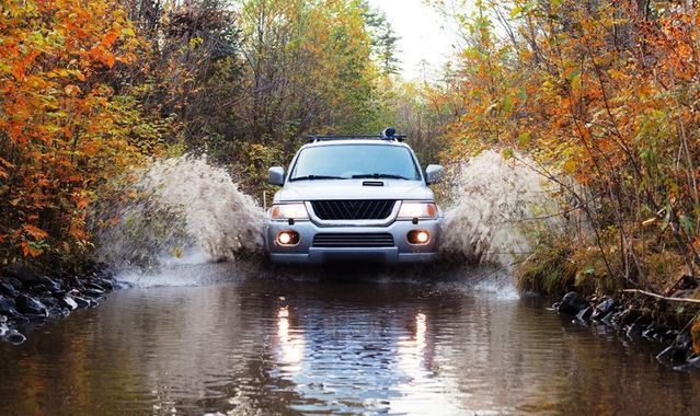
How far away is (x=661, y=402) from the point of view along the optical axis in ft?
20.3

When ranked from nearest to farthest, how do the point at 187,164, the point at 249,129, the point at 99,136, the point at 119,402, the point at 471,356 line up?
1. the point at 119,402
2. the point at 471,356
3. the point at 99,136
4. the point at 187,164
5. the point at 249,129

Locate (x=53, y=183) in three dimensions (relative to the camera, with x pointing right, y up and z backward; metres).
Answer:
(-3.32, 0.28, -12.25)

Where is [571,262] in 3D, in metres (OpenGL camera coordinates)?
(2.44, -0.60, -12.08)

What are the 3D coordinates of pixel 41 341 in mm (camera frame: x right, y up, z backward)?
(-2467, -1063, -8734)

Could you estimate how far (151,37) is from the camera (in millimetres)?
24516

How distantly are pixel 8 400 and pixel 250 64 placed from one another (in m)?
28.8

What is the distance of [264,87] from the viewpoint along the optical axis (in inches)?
1324

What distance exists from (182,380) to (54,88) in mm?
6201

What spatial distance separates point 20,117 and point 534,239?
652 cm

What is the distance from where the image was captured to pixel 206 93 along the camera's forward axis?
3008 cm

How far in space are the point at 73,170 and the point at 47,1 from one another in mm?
2393

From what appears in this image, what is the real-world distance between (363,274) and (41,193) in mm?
5020

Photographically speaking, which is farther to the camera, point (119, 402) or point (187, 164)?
point (187, 164)

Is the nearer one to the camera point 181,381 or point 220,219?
point 181,381

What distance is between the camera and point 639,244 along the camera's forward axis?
11.2 meters

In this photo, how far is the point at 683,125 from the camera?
858cm

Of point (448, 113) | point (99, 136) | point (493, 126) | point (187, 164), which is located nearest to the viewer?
point (99, 136)

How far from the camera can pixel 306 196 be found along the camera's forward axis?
1420cm

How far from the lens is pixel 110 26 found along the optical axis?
12352mm

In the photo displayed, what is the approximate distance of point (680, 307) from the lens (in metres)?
8.54

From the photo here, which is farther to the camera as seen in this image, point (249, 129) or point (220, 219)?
point (249, 129)

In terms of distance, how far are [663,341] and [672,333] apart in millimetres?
94
